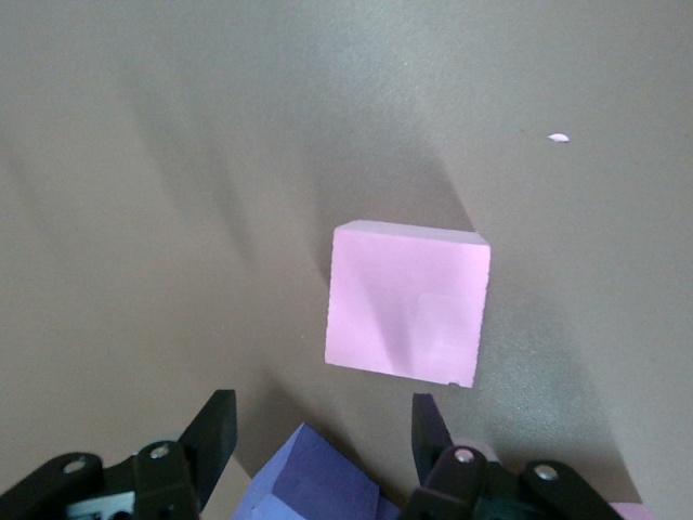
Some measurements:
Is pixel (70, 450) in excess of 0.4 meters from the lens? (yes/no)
no

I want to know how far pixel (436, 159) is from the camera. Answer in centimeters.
21.9

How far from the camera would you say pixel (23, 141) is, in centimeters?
25.7

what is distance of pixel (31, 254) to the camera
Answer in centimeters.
27.1

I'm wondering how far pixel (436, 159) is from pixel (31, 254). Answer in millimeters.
262

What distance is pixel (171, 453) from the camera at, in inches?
4.3

